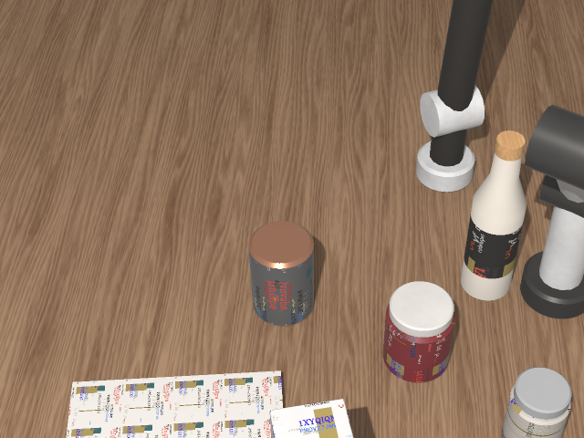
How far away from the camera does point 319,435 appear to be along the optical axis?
0.882 meters

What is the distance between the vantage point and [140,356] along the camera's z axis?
3.877ft

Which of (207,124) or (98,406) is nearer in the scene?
(98,406)

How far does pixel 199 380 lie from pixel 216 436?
75 mm

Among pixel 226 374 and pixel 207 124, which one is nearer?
pixel 226 374

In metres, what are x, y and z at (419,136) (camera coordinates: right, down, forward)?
(0.180, -0.117, 1.443)

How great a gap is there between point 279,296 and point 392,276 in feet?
0.557

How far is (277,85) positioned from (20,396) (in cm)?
62.3

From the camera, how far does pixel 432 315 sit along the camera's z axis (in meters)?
1.092

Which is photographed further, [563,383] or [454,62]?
[454,62]

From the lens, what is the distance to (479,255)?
118.2 cm

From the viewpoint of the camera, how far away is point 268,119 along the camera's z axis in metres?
1.474

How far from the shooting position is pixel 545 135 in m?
0.968

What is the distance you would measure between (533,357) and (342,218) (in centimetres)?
31.0

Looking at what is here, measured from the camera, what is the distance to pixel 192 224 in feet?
4.359

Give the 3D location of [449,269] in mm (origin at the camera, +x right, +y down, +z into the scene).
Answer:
(196, 63, 1267)

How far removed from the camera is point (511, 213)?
3.707ft
